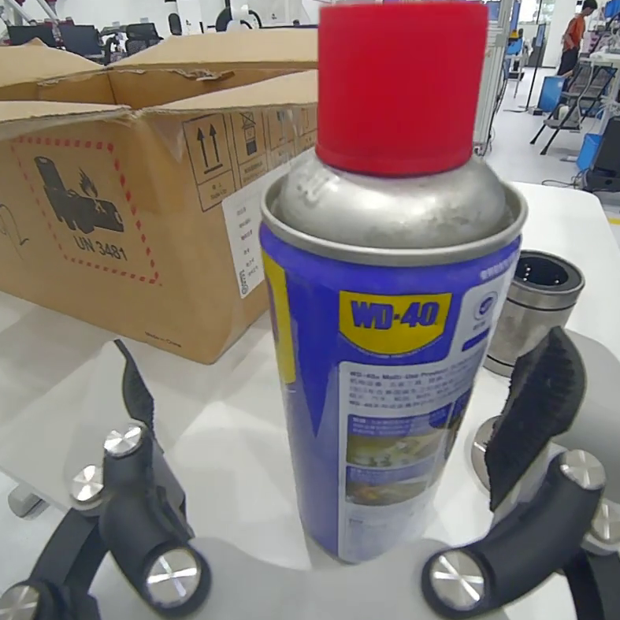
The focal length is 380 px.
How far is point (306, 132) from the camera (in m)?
0.29
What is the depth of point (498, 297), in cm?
8.6
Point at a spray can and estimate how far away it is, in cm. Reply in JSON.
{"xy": [390, 238], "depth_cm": 7.5}
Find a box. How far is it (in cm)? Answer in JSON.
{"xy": [96, 194], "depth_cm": 20.8}
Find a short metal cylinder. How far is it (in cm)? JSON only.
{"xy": [544, 290], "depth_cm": 20.9}
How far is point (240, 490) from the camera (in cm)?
19.7
